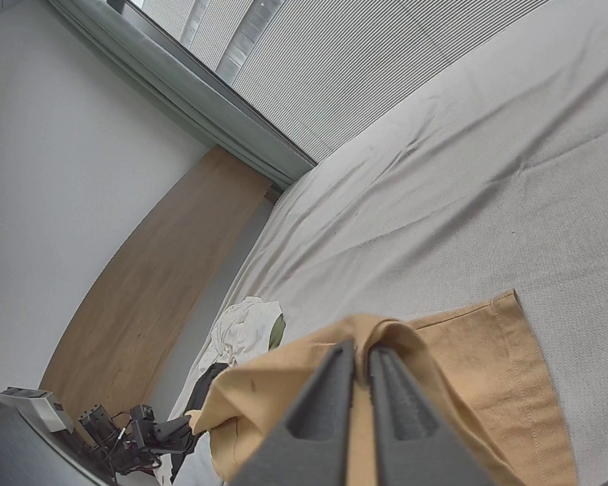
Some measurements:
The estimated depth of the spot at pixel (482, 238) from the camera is 0.225 m.
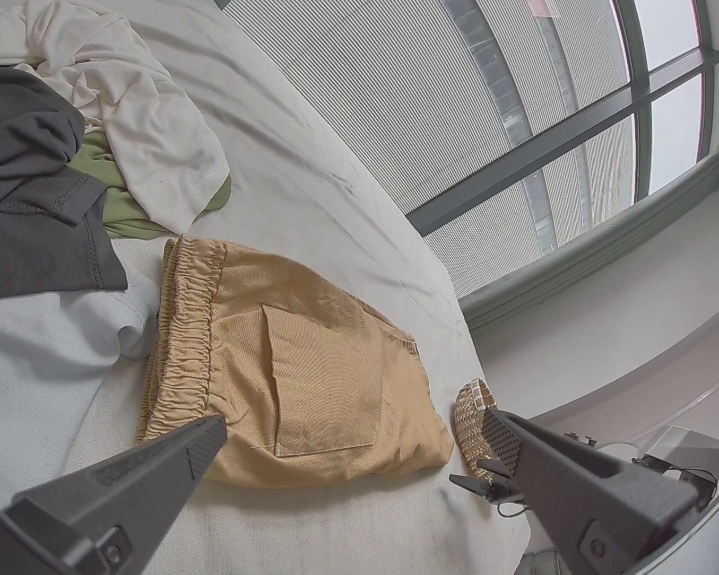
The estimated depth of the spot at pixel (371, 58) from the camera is 0.895 m.
